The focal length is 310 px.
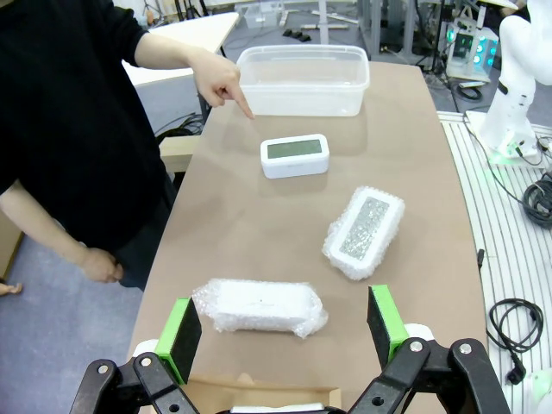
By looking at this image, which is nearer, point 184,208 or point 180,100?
point 184,208

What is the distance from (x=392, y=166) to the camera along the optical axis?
62.5cm

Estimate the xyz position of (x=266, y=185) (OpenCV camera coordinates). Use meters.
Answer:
(-0.025, -0.053, 0.632)

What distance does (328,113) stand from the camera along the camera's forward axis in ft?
2.360

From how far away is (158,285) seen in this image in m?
0.530

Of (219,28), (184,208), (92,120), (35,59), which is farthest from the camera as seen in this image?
(219,28)

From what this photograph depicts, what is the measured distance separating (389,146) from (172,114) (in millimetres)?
2082

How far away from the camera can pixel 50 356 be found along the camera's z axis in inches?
51.89

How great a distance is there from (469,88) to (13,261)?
3809 mm

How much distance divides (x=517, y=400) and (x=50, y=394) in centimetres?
202.0

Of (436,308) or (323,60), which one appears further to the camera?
(323,60)

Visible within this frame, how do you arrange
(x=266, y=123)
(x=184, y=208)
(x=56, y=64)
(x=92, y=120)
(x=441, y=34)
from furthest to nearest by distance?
(x=441, y=34) → (x=266, y=123) → (x=184, y=208) → (x=92, y=120) → (x=56, y=64)

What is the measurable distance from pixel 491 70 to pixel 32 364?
4.288 metres

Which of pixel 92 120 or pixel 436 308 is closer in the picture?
pixel 436 308

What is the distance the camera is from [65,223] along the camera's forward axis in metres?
0.581

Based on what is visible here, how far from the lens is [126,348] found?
1.346 m

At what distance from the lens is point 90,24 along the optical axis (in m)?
0.437

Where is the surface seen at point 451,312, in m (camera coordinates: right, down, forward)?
(0.283, 0.165, 0.442)

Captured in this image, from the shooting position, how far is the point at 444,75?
2.153 meters

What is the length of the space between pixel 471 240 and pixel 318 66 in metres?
0.588

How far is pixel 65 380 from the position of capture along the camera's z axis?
4.062ft

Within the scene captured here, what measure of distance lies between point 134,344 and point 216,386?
6.39 inches

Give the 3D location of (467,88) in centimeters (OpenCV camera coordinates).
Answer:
(152.9, -100.3, 208.7)
